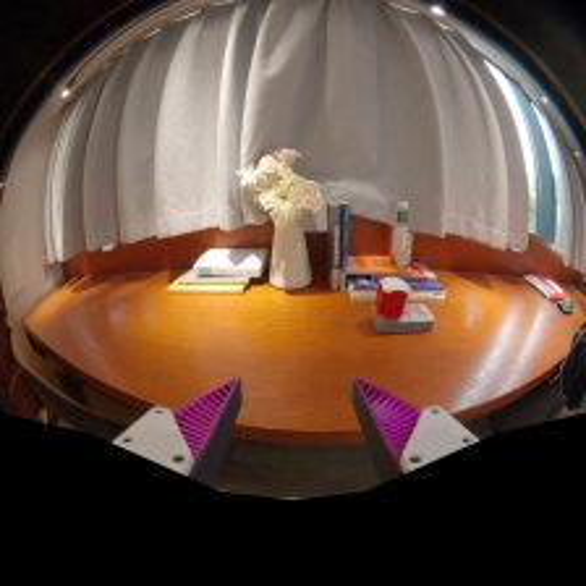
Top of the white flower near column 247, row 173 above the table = 341 mm
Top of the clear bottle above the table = 243 mm
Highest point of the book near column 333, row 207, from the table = 237 mm
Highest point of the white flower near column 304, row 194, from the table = 291 mm
